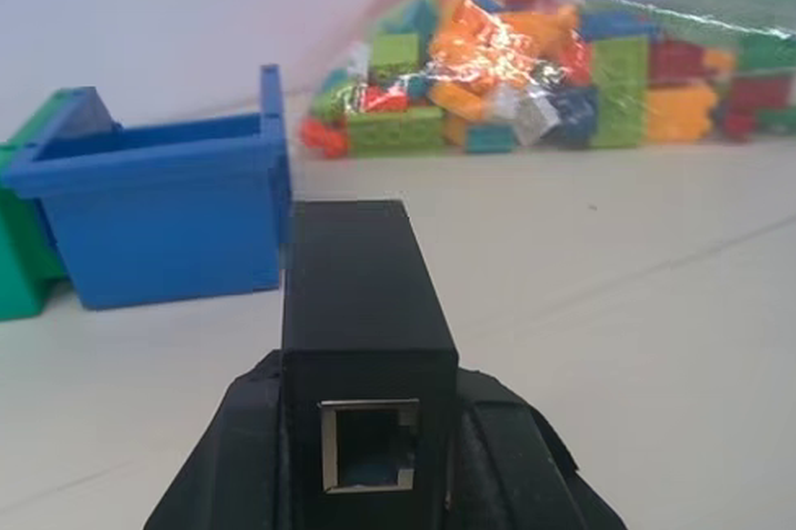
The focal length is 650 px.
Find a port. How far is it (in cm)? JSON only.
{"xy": [367, 434], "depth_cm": 7.7}
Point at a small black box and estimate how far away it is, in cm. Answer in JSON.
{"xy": [367, 344], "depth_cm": 7.5}
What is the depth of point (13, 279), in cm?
32.6
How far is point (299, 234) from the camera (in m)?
0.11
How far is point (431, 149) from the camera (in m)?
0.45
